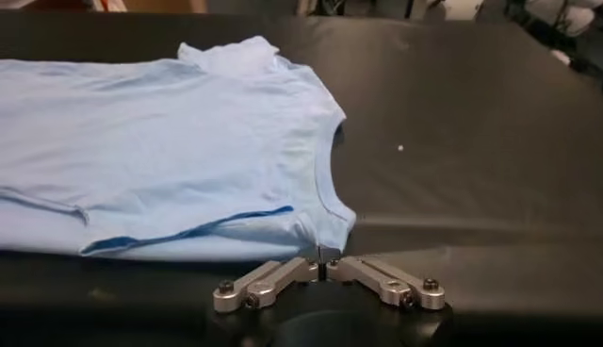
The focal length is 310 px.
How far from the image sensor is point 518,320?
0.232 metres

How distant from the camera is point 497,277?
0.252 metres

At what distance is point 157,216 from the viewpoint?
26.7cm

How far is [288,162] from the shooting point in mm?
293

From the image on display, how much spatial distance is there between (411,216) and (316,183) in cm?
9.7

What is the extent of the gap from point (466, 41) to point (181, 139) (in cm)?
52.3

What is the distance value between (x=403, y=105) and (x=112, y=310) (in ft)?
1.282

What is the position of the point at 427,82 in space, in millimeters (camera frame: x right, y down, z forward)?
(185, -142, 458)

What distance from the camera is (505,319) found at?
9.14 inches

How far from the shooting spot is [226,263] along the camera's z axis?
25.5 centimetres

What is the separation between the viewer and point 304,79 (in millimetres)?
402

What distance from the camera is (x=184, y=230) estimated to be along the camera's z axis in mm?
259

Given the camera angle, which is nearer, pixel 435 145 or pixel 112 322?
pixel 112 322

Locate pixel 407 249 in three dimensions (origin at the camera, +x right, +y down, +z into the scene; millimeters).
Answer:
(91, 62, 268)

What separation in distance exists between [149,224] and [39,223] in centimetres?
10.4

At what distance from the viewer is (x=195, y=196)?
0.272 m

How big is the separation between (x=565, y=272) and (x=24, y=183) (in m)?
0.477

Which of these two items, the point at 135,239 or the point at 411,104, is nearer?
the point at 135,239

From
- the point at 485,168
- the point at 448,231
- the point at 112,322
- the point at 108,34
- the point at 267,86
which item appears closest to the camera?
the point at 112,322

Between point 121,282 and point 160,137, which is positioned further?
point 160,137

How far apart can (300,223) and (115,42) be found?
1.676ft

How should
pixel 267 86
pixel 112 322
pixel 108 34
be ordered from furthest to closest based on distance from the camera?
pixel 108 34
pixel 267 86
pixel 112 322

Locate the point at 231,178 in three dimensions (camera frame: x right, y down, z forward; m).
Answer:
(-0.065, 0.000, 0.281)
